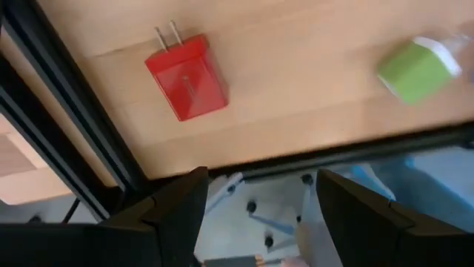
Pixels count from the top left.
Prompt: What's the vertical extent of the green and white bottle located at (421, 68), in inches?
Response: 1.4 in

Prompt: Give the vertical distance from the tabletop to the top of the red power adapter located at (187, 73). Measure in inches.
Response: 0.9 in

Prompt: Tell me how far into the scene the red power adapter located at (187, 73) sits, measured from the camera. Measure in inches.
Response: 7.2 in

